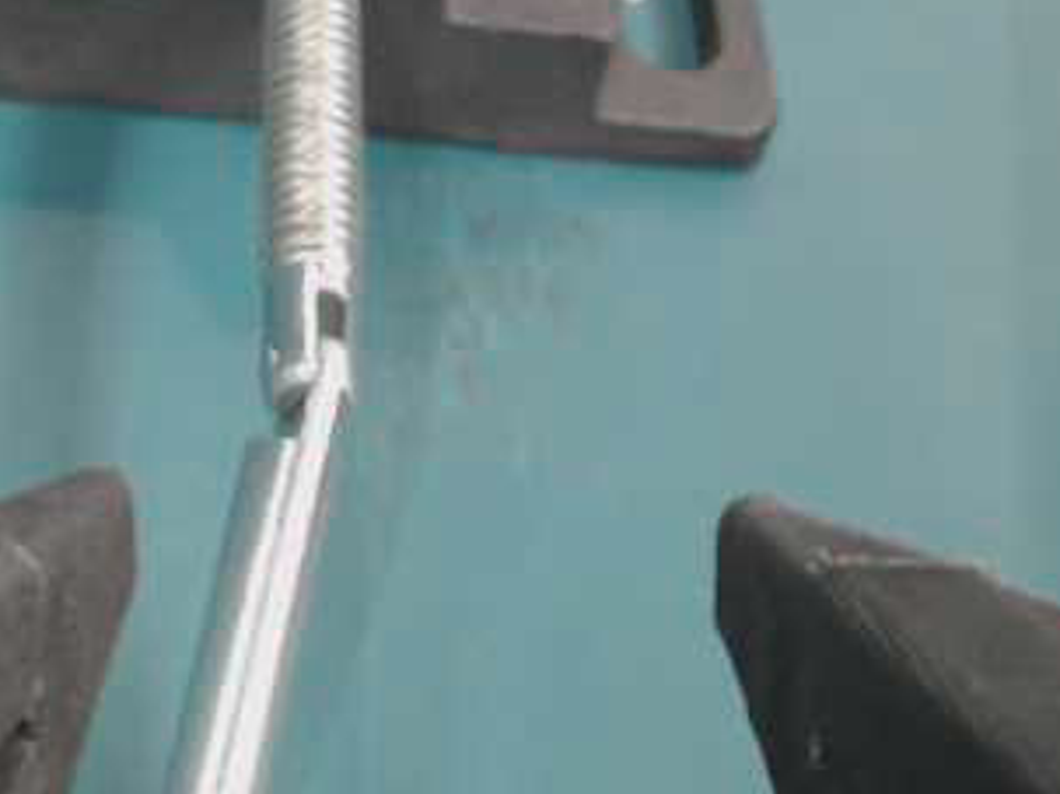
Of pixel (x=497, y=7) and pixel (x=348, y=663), pixel (x=497, y=7) is higher.
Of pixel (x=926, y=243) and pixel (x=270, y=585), pixel (x=926, y=243) is lower.
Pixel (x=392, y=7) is 1.2 inches above the table.
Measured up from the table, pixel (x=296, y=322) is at 1.9 inches.
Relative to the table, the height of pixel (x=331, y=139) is 1.9 inches.
